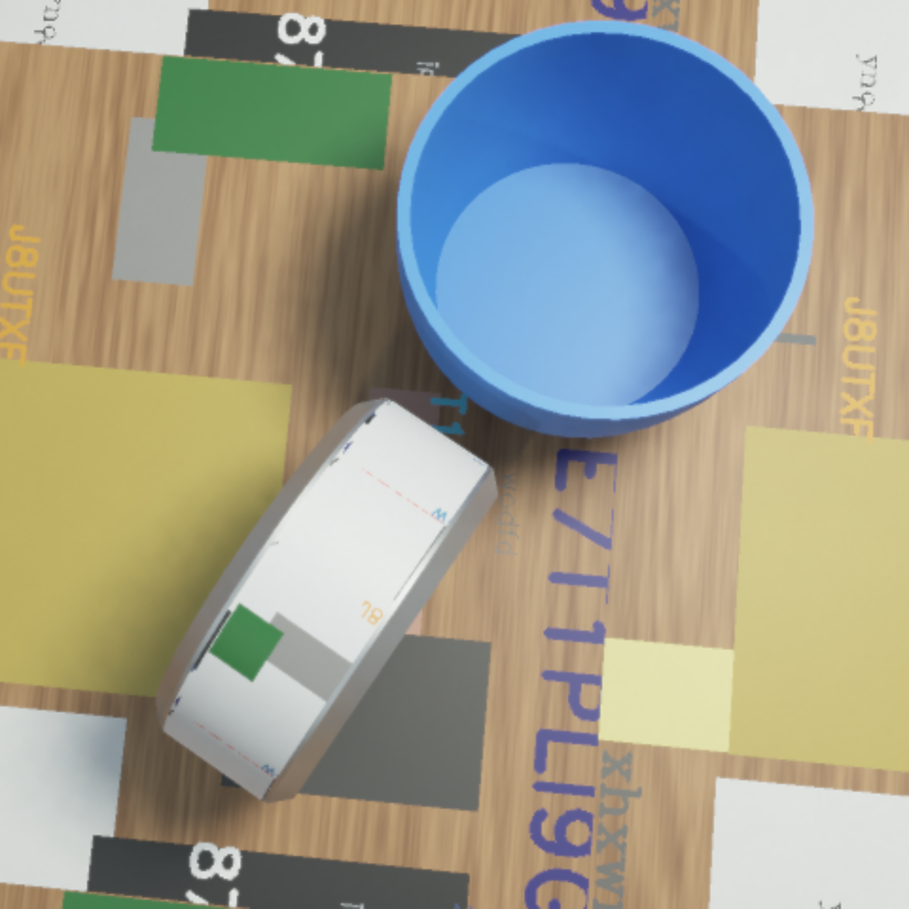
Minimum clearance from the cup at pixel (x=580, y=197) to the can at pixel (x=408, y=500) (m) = 0.012
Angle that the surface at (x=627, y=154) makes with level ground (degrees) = 72
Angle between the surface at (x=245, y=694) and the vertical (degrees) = 52
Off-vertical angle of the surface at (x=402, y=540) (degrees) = 68
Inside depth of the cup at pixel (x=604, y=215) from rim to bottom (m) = 0.057
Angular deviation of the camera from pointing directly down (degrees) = 10
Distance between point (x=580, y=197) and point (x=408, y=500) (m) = 0.123
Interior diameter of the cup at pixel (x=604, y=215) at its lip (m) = 0.081
